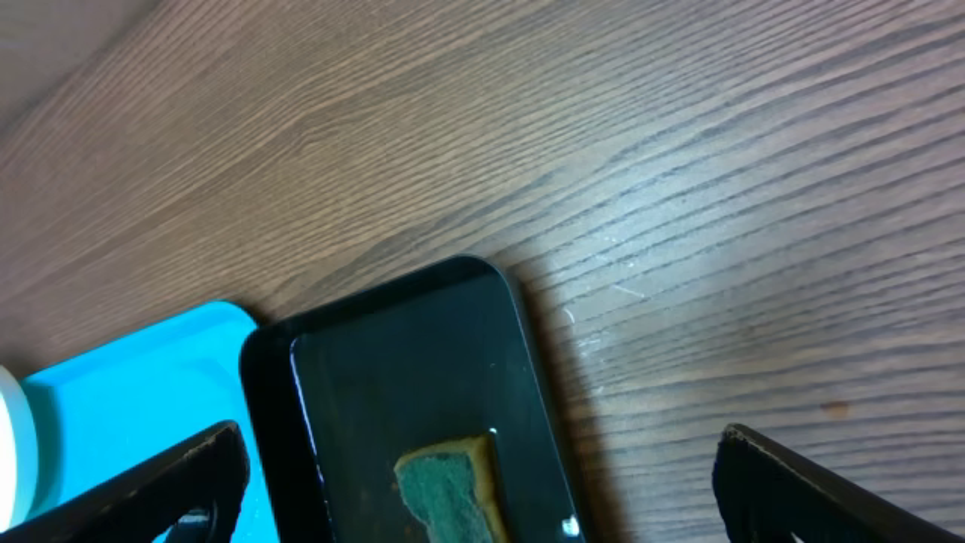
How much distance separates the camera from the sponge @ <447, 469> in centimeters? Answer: 25.5 cm
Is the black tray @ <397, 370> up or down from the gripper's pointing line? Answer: down
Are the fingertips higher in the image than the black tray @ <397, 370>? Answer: no
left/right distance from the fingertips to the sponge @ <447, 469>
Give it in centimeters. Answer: left 1.7 cm
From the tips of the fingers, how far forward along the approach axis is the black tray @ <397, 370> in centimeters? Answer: 17.6 cm
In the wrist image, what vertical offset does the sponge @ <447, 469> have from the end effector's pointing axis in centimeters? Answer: down 13.0 cm
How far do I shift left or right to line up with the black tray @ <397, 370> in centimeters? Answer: left 5.1 cm
